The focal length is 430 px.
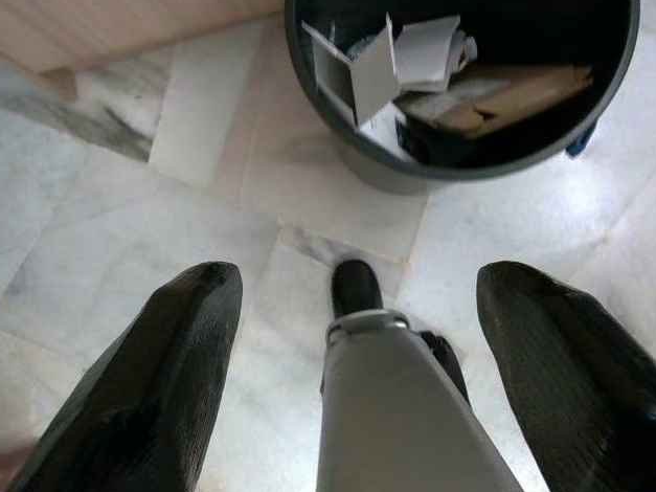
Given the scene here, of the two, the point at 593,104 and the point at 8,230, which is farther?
the point at 8,230

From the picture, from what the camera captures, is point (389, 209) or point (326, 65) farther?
point (389, 209)

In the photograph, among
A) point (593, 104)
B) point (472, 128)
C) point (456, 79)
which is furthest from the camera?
point (456, 79)

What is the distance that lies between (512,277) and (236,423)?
603mm

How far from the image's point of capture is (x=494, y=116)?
0.415 m

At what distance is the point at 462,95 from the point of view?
470 mm

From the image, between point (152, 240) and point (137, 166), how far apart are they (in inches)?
4.48

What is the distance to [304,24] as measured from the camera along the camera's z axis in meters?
0.376

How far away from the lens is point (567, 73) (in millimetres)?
401

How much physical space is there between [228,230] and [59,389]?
352mm

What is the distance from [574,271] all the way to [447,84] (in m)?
0.336

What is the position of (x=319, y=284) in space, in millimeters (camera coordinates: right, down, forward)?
(-12, 56, 620)

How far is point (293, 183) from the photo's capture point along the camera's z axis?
2.056 ft

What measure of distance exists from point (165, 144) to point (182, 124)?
0.040 m

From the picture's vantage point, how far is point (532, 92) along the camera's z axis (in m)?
0.409

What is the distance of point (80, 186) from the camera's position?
2.111ft

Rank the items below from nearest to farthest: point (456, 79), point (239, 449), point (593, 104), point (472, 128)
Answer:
point (593, 104) → point (472, 128) → point (456, 79) → point (239, 449)

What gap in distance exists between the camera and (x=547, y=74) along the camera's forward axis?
0.417m

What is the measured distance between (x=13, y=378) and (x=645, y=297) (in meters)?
0.946

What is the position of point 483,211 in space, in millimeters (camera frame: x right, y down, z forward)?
(226, -49, 613)

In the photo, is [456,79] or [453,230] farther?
[453,230]

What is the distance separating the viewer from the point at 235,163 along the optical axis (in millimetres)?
631

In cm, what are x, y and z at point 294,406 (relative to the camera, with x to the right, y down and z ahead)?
(-4.8, 23.1, 60.8)
